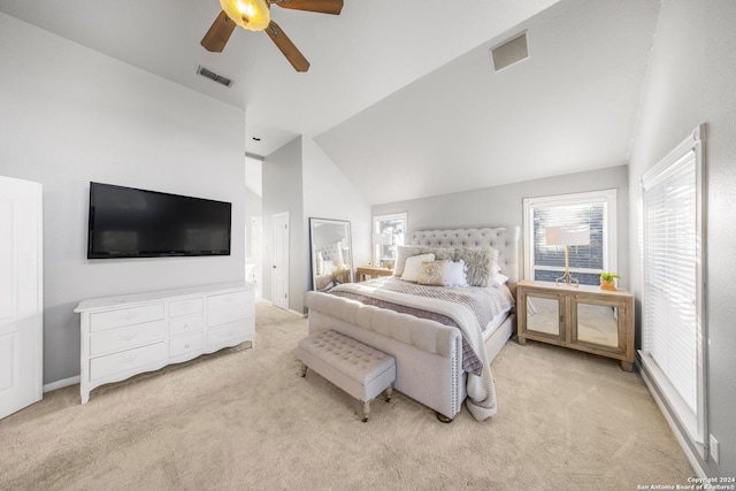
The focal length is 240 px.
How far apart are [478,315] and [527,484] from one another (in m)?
1.24

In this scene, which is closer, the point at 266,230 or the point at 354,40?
the point at 354,40

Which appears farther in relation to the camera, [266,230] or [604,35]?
[266,230]

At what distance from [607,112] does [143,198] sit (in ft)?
16.4

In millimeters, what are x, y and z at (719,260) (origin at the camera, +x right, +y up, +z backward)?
(1750, -74, -1201)

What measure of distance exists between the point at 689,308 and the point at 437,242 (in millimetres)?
3056

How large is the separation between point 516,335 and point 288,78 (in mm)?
4305

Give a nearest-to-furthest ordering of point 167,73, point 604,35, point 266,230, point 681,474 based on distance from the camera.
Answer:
point 681,474 → point 604,35 → point 167,73 → point 266,230

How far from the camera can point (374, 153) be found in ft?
13.8

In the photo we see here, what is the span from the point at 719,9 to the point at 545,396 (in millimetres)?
2579

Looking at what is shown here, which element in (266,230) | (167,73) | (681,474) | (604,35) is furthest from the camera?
(266,230)

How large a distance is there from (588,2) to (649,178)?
5.03 ft

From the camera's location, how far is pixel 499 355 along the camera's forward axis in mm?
2762

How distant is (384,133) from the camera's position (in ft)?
12.3

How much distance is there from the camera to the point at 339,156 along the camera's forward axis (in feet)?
15.0

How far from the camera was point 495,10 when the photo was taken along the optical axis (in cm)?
193

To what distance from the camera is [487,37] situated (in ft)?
7.16

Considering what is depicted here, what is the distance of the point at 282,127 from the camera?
3863 mm

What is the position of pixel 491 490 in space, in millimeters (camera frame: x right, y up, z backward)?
(659, -1305, -1285)

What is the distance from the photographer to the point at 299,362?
266 cm

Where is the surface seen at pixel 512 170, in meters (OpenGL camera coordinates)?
(2.14, 1.11, -3.58)

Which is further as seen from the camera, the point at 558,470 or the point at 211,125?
the point at 211,125

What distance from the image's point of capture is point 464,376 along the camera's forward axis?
189cm
